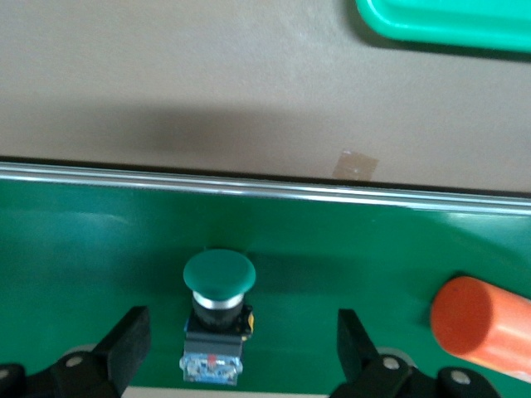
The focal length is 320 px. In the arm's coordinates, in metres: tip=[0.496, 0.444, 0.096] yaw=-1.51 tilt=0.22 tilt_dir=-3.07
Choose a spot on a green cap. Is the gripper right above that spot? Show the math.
Green cap: pixel (220, 274)
Where the gripper would land: (247, 300)
Error right in the image ≈ -0.014 m
Error up in the image ≈ 0.017 m
Image right, in the arm's axes = (cos(yaw), sin(yaw)) = (cos(-1.51), sin(-1.51)) = (0.061, -0.998)
Image up, in the arm's axes = (-sin(yaw), cos(yaw)) = (0.998, 0.061)
Move = error right * image right + error up * image up = -0.014 * (0.061, -0.998) + 0.017 * (0.998, 0.061) = (0.016, 0.015) m
New position = tip + move = (0.496, 0.444) + (0.016, 0.015) = (0.512, 0.459) m
Length of the move = sqrt(0.016^2 + 0.015^2) = 0.022 m
Lined up (within 0.02 m)? 0.022 >= 0.02, so no
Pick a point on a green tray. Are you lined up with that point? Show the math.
Green tray: pixel (98, 244)
Where the gripper would land: (247, 300)
Error right in the image ≈ -0.085 m
Error up in the image ≈ 0.028 m
Image right, in the arm's axes = (cos(yaw), sin(yaw)) = (cos(-1.51), sin(-1.51)) = (0.061, -0.998)
Image up, in the arm's axes = (-sin(yaw), cos(yaw)) = (0.998, 0.061)
Move = error right * image right + error up * image up = -0.085 * (0.061, -0.998) + 0.028 * (0.998, 0.061) = (0.023, 0.087) m
New position = tip + move = (0.496, 0.444) + (0.023, 0.087) = (0.519, 0.531) m
Length of the move = sqrt(0.023^2 + 0.087^2) = 0.090 m
Lined up (within 0.02 m)? 0.090 >= 0.02, so no
